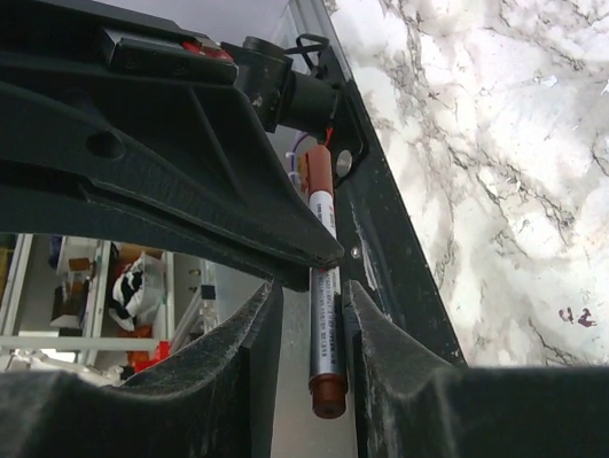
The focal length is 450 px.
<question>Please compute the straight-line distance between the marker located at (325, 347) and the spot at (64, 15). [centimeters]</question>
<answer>~12.4 centimeters.</answer>
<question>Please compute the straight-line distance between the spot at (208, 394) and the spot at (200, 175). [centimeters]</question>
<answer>~9.4 centimeters.</answer>
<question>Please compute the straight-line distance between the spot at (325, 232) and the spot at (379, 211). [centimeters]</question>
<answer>~28.0 centimeters.</answer>
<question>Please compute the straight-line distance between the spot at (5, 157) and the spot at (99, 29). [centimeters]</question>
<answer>~5.1 centimeters.</answer>
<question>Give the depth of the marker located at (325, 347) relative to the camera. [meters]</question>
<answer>~0.127 meters.</answer>
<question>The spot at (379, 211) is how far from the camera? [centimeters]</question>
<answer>~43.1 centimeters.</answer>
